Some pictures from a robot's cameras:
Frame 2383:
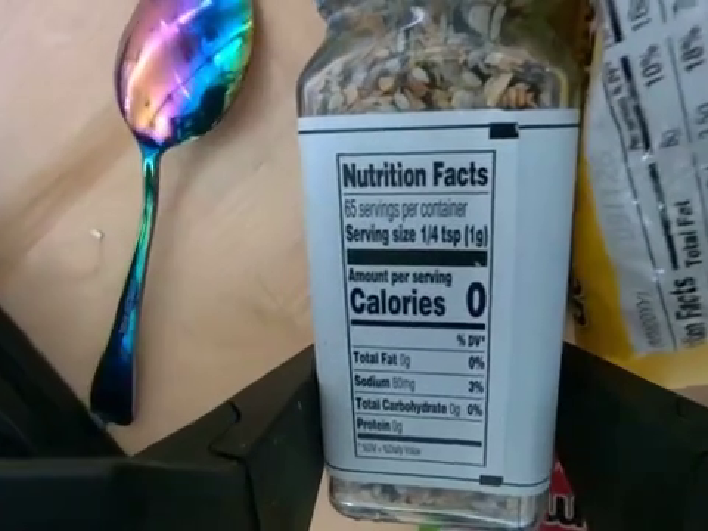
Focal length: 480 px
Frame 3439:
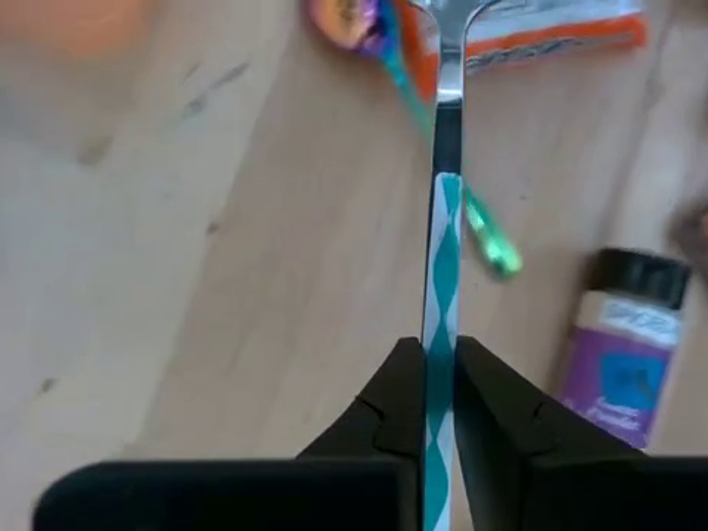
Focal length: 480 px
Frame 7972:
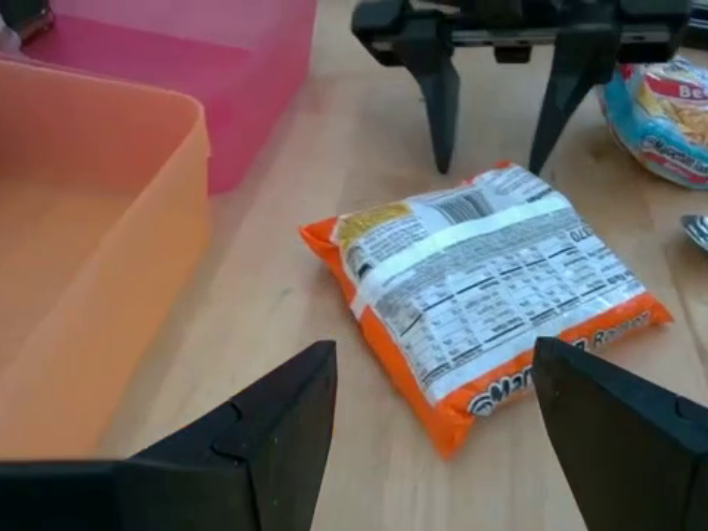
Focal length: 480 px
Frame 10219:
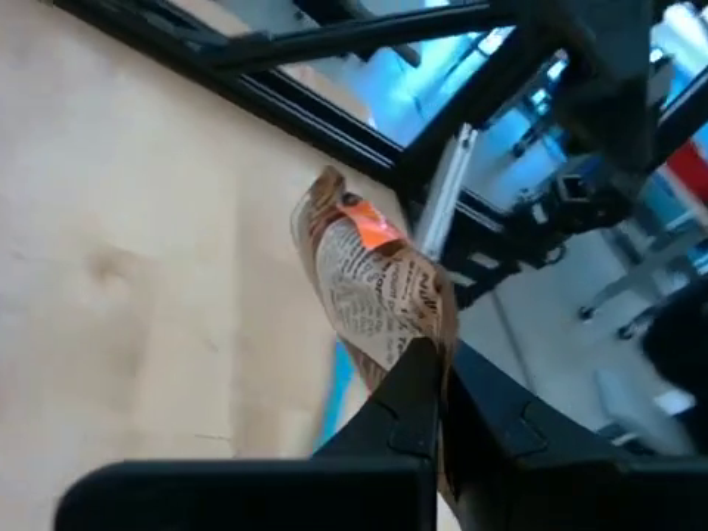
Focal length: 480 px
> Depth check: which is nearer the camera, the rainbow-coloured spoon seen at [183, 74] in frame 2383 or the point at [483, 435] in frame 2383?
The point at [483, 435] in frame 2383.
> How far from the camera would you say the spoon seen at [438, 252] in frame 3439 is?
About 94 mm.
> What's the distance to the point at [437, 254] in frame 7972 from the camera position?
About 197 mm.
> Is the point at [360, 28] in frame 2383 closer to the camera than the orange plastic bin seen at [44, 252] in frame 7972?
Yes.
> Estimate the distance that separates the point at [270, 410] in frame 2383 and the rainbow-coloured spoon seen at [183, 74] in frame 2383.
About 82 mm.
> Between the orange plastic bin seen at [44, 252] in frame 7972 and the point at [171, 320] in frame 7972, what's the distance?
About 76 mm.
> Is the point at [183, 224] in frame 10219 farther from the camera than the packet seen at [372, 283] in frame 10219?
Yes.
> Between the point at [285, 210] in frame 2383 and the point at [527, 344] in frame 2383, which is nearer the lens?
The point at [527, 344] in frame 2383.
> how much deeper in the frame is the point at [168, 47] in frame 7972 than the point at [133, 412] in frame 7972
About 184 mm.
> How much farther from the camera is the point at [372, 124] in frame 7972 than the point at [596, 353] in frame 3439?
105 mm.
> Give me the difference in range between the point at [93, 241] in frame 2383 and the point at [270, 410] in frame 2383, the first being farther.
About 69 mm.
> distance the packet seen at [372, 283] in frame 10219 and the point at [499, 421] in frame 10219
About 53 mm.
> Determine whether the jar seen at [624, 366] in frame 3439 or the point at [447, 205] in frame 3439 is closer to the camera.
The point at [447, 205] in frame 3439.
